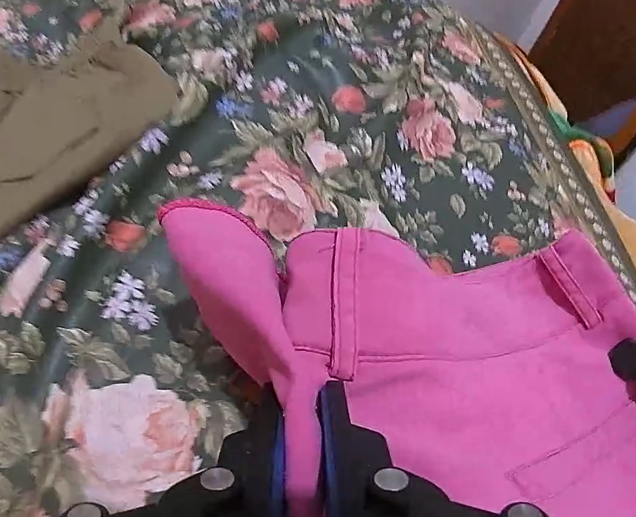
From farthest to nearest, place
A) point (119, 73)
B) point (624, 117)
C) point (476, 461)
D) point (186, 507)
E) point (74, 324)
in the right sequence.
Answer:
point (624, 117), point (119, 73), point (74, 324), point (476, 461), point (186, 507)

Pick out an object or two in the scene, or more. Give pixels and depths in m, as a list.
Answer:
- bed [337, 65]: 0.329 m
- dark green floral bedspread [302, 65]: 0.315 m

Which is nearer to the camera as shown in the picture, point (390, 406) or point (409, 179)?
point (390, 406)

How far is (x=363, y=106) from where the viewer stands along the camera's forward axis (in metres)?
0.32

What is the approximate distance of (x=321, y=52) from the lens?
33.0cm

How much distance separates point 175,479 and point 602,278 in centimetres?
21.8

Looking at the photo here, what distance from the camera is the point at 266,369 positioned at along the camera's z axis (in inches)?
4.82

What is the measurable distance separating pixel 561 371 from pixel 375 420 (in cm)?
10.2

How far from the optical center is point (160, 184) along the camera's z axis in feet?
0.77

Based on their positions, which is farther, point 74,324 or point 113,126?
point 113,126

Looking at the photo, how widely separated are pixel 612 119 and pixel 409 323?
185.1 centimetres

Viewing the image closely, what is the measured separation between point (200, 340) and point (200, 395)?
0.084 ft

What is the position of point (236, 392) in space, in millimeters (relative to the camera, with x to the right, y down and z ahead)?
(-31, 51, 159)

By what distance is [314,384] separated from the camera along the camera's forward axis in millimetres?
116

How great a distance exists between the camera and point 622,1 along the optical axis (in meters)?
1.41

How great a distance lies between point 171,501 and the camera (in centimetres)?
6.7

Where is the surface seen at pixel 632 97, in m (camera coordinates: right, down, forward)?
(1.487, -0.786, 1.541)

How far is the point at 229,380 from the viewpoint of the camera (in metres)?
0.16
